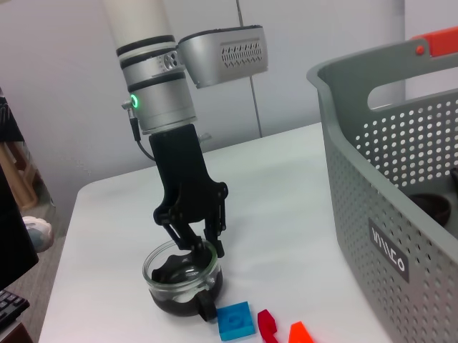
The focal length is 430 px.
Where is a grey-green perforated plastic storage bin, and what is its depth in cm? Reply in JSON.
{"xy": [391, 153], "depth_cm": 47.8}
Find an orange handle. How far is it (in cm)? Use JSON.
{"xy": [442, 41], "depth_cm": 43.1}
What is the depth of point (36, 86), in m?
0.74
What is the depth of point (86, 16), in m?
0.70
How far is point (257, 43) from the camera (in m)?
0.41
